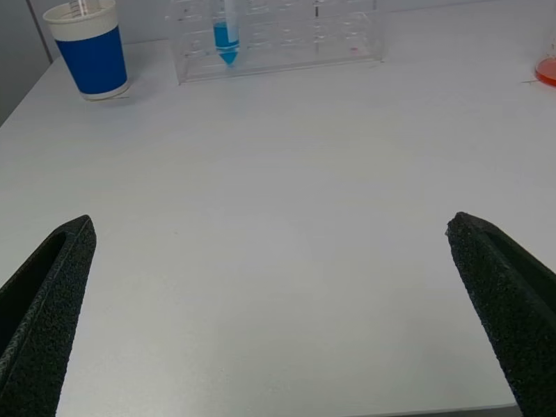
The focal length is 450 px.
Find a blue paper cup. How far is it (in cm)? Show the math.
Location: (87, 34)
Endpoints: (62, 57), (120, 42)
Size in the image = sqrt((120 - 62)^2 + (57 - 42)^2) = 60 px
Physical size ≈ 6.4 cm
Depth = focal length * physical size / size in the image = 450 * 6.4 / 60 = 48.0 cm
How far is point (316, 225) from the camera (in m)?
0.313
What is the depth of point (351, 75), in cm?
48.7
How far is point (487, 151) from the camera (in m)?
0.352
